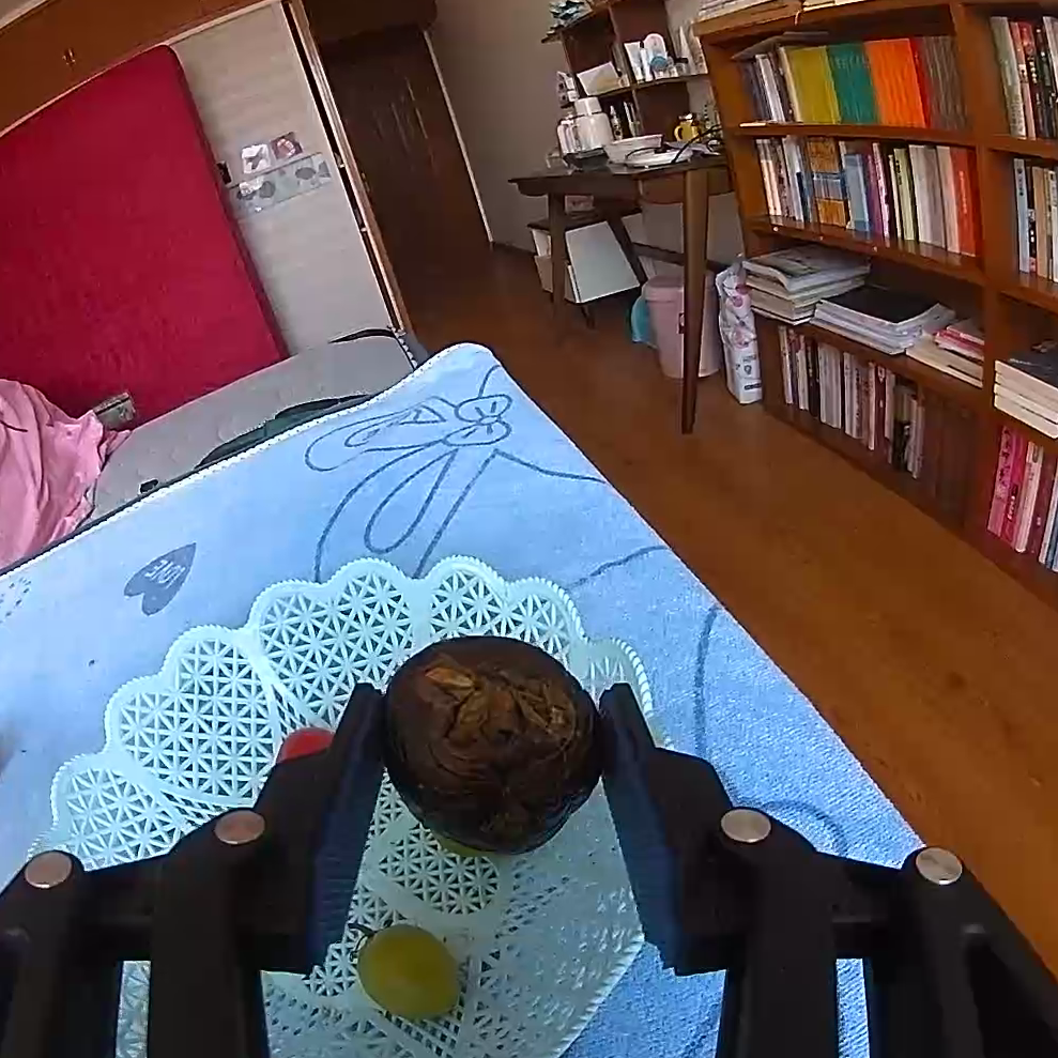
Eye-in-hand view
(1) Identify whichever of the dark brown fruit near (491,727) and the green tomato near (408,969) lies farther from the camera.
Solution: the green tomato
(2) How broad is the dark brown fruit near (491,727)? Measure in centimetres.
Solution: 3.5 centimetres
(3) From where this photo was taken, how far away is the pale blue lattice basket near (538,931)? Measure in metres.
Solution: 0.167 metres
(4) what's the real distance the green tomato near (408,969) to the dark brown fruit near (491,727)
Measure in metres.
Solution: 0.102 metres
